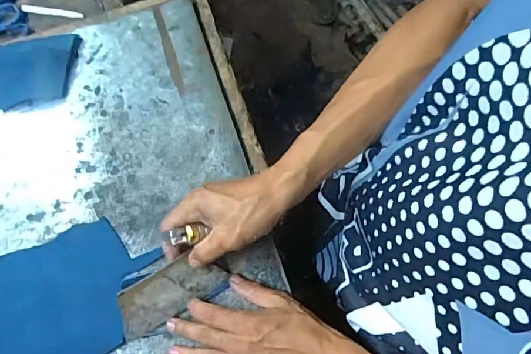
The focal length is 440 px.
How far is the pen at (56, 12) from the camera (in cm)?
61.9
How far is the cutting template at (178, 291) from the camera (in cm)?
44.6
